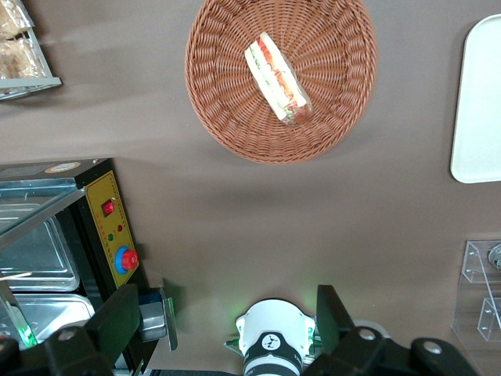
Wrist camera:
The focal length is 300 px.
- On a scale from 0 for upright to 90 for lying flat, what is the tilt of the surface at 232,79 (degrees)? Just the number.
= 86
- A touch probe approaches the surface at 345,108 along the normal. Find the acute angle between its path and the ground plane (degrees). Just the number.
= 31
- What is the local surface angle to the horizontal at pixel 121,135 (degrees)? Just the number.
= 0
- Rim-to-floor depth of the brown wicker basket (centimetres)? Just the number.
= 4.6
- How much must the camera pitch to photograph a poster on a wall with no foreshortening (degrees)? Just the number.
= 66
